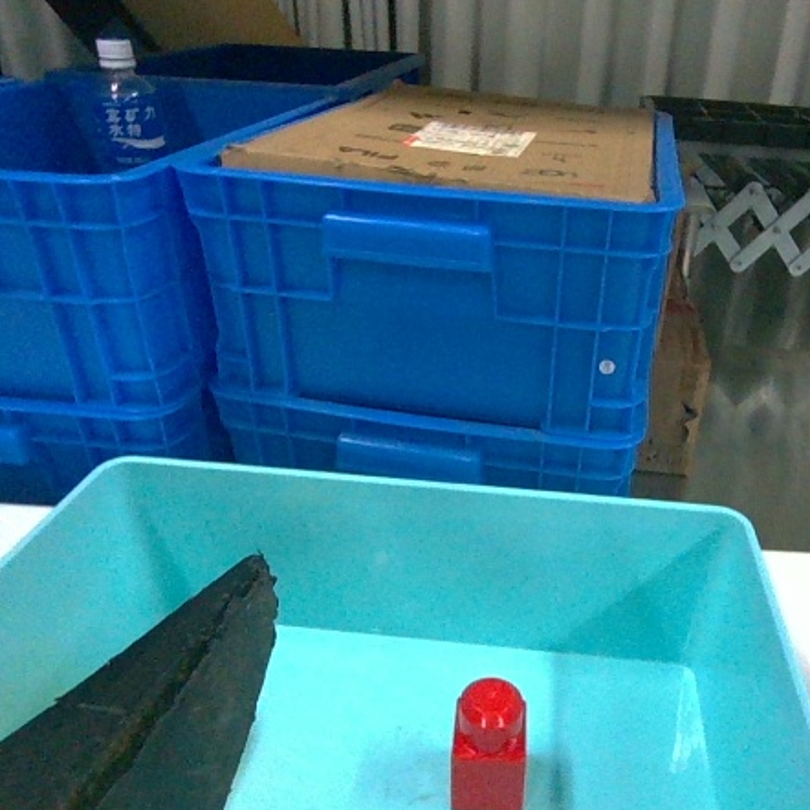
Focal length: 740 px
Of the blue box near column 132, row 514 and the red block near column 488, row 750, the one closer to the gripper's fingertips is the red block.
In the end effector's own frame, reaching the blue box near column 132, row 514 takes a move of 20.1 cm to the left, 15.4 cm down and 21.4 cm forward.
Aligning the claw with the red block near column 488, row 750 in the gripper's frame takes 1.9 cm to the left and 19.4 cm down.
